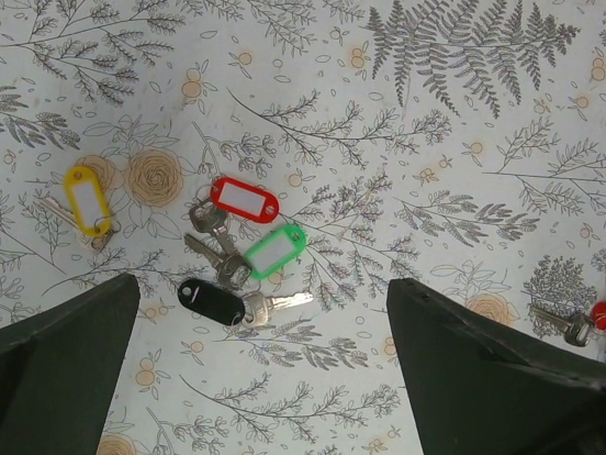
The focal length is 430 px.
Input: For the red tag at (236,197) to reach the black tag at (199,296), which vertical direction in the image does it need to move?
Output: down
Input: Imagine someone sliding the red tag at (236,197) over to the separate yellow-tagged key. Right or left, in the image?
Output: left
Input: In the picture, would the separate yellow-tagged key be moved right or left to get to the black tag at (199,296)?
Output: right
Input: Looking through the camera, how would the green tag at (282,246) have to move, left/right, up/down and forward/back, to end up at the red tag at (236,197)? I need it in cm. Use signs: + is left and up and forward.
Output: (+3.2, +3.4, -0.4)
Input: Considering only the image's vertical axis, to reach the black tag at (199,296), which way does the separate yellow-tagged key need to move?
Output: down
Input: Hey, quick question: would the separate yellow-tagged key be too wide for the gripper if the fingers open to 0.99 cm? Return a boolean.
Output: true
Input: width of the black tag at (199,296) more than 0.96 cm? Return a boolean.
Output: true
